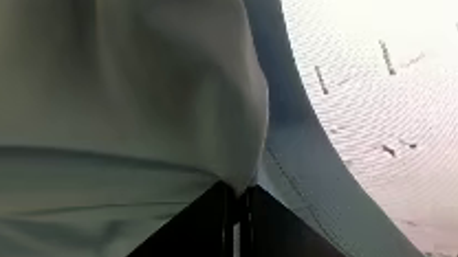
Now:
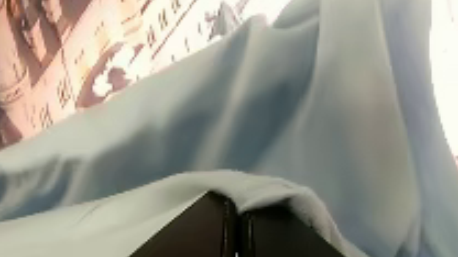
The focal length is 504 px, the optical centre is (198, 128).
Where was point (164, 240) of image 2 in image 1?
on the gripper
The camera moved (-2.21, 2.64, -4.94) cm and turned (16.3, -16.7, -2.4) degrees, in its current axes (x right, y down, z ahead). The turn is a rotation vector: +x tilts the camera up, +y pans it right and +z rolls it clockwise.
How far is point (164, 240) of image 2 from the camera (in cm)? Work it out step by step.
Match in image 1: it moves with the camera, so can't triangulate
Depth by eye ≈ 11.4 cm
